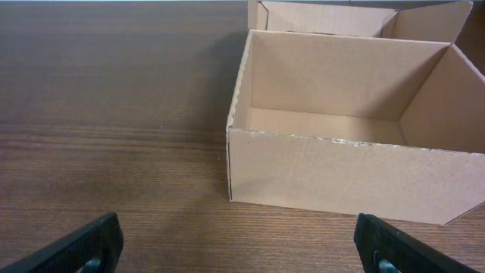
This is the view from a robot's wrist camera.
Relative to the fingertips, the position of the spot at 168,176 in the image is higher.
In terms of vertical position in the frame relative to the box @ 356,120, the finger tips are further down.
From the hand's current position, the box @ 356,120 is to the right.
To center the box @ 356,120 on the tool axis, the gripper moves 14 cm right and 4 cm down.
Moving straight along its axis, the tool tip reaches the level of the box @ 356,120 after 21 cm.
